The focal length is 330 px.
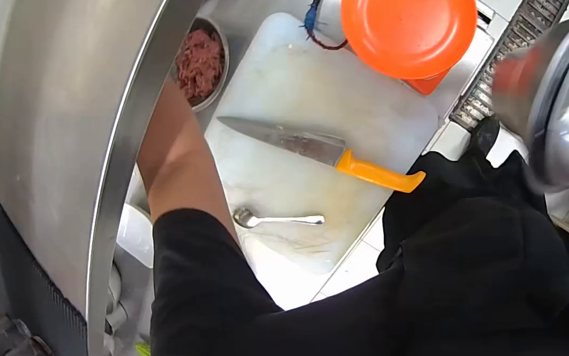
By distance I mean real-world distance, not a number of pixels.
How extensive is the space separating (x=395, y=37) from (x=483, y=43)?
0.807 ft

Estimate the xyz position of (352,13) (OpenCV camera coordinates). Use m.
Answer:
(0.074, -0.190, 0.342)

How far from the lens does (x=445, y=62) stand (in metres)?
0.336

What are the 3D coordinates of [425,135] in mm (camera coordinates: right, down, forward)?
(226, -66, 492)

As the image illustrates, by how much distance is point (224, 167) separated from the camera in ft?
2.043

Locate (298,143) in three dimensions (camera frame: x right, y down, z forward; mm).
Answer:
(24, -58, 556)

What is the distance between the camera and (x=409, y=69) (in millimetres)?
340

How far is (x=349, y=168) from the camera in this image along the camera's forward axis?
52.0 centimetres

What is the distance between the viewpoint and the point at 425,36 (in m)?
0.314

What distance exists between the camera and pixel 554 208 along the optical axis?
3.662 ft

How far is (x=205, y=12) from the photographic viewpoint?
1.853 feet

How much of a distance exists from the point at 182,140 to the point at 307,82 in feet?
0.774

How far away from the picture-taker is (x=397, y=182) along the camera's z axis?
1.671 ft

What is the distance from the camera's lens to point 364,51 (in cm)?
35.2

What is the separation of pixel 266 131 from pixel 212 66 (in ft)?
0.489
